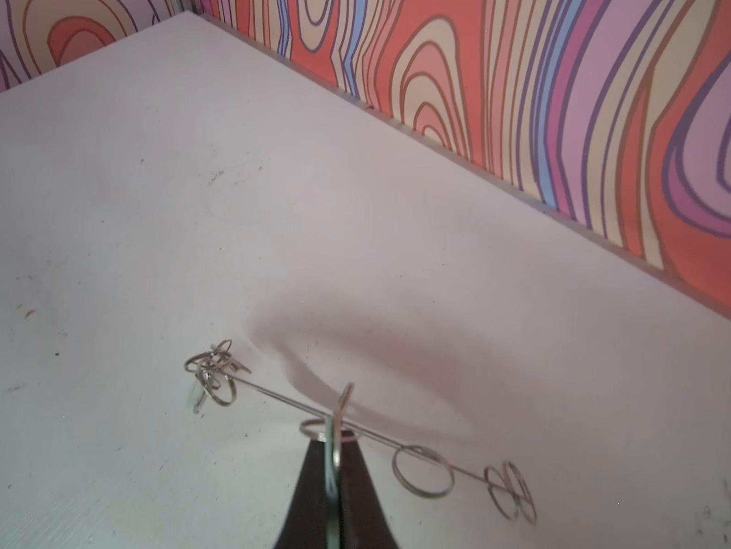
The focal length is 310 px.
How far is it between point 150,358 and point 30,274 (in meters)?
0.145

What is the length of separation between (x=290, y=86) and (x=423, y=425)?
1.400 ft

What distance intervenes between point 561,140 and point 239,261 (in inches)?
14.09

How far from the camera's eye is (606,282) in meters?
0.339

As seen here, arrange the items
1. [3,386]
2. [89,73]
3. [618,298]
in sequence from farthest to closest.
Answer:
[89,73]
[618,298]
[3,386]

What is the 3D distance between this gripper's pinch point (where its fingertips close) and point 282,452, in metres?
0.150

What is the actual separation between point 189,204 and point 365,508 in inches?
12.75

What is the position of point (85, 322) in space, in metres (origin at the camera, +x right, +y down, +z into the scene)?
(-0.238, 0.038, 0.231)

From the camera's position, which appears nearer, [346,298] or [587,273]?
[346,298]

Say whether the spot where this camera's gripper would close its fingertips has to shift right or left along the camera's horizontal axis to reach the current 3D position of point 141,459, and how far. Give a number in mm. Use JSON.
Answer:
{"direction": "left", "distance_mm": 145}

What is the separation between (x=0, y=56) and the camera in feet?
1.147

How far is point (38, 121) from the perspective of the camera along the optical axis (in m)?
0.324

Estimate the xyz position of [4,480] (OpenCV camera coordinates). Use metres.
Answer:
(-0.244, 0.131, 0.176)

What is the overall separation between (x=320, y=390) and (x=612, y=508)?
22.1cm

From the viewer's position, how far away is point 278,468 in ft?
0.693

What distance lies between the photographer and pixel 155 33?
0.439 metres

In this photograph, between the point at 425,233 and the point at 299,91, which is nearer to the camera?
the point at 425,233

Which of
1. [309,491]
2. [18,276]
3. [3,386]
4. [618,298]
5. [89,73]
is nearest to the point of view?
[309,491]

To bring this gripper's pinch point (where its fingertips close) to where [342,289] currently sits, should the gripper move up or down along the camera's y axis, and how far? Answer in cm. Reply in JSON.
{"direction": "up", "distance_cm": 3.7}

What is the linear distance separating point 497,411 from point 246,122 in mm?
399

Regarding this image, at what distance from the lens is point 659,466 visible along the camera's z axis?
0.262 metres

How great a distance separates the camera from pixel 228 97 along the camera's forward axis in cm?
39.2

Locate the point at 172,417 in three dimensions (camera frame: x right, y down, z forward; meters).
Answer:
(-0.145, 0.100, 0.213)

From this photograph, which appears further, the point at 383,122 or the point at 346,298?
the point at 383,122

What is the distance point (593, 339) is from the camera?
305 mm

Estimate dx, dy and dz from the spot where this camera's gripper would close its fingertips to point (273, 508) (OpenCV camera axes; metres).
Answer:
(-0.049, 0.098, 0.107)

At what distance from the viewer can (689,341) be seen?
322mm
